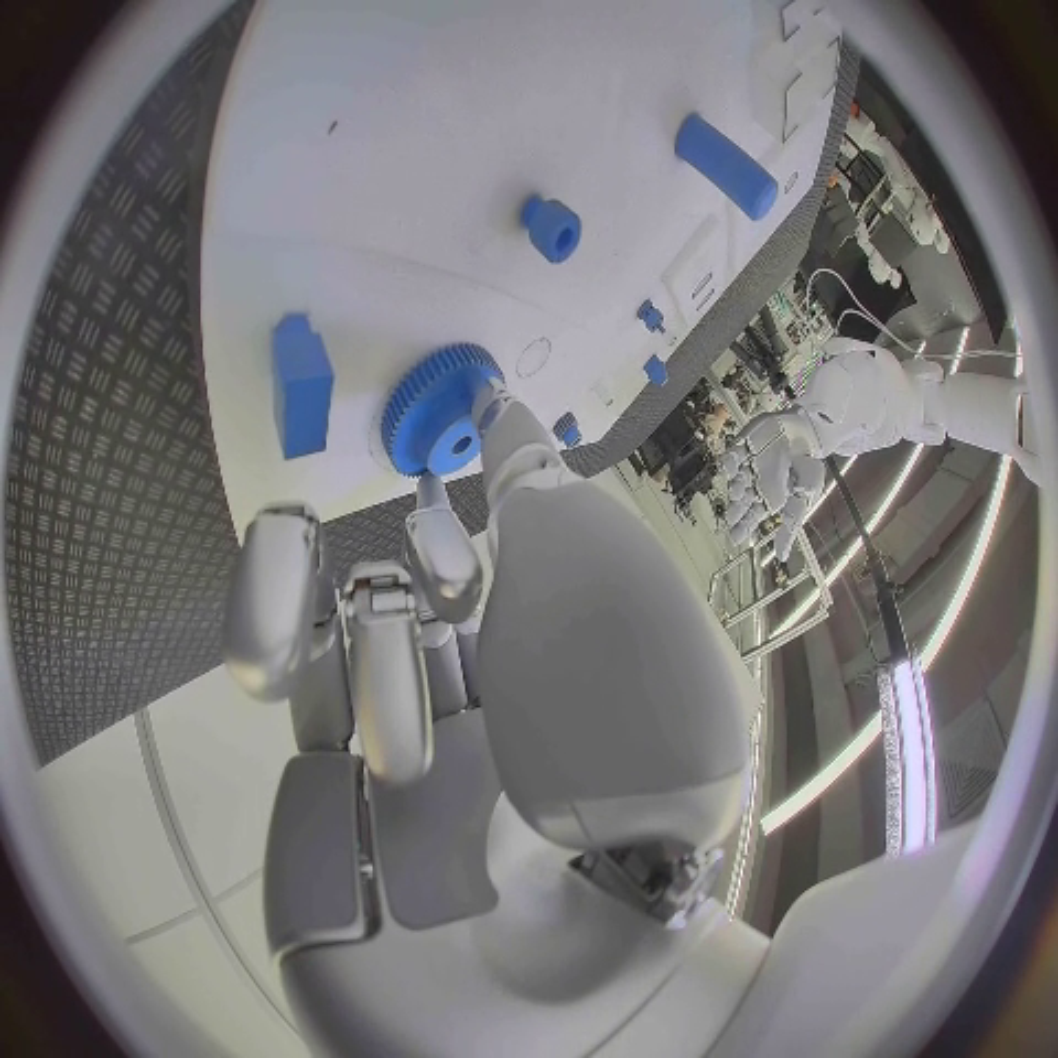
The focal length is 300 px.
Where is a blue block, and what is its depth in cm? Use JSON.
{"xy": [298, 382], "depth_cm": 5.4}
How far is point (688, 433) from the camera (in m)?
1.624
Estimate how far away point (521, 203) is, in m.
0.068
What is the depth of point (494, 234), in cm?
7.3
